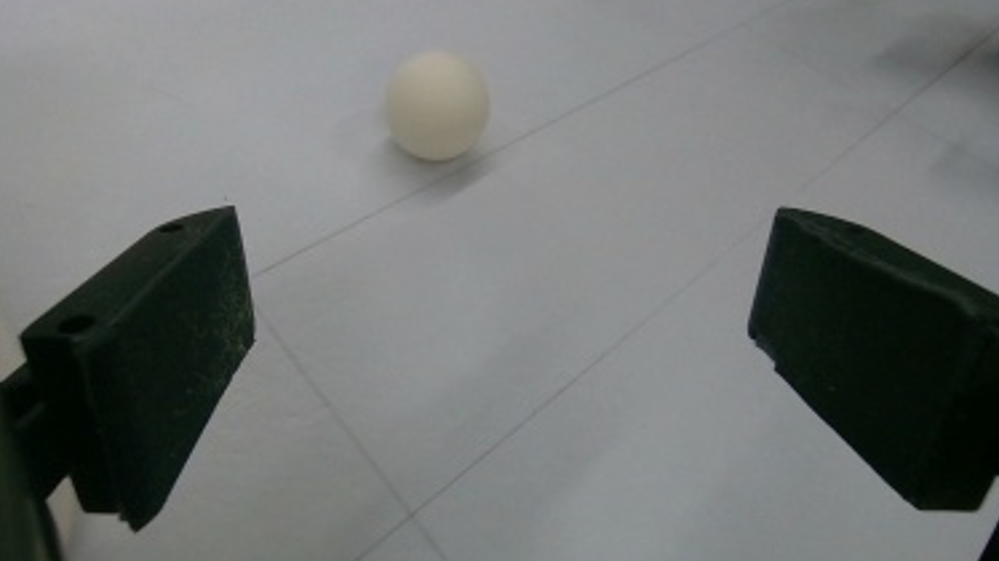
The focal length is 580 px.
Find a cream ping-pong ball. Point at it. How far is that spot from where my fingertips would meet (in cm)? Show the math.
Where the fingertips would meet: at (489, 260), depth: about 10.8 cm
Cream ping-pong ball: at (439, 92), depth: about 20.6 cm
Ahead = object depth - fingertip depth = 20.6 - 10.8 = 9.8 cm
Right of the fingertips: about -1.4 cm
Down from the fingertips: about -6.4 cm
Total distance = sqrt(ahead^2 + right^2 + down^2) = sqrt(9.8^2 + (-1.4)^2 + (-6.4)^2) = 11.8 cm
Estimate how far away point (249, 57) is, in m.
0.258
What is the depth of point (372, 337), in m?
0.180
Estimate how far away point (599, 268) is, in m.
0.207
